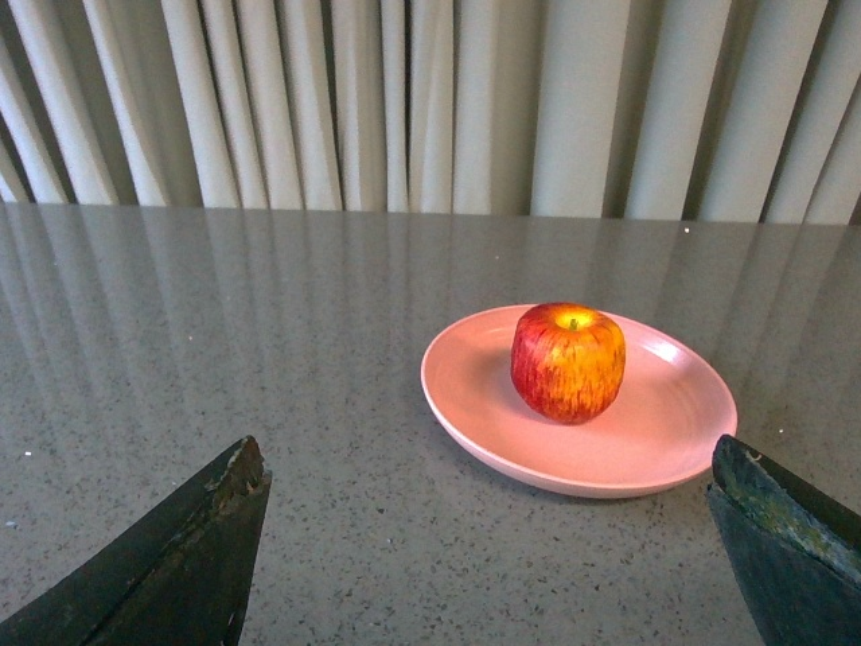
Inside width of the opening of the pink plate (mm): 185 millimeters
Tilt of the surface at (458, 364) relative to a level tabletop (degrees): 35°
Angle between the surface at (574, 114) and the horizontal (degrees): 85°
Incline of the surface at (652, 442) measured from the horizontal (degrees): 8°
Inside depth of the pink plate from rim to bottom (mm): 24 millimeters
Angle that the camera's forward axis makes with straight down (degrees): 62°
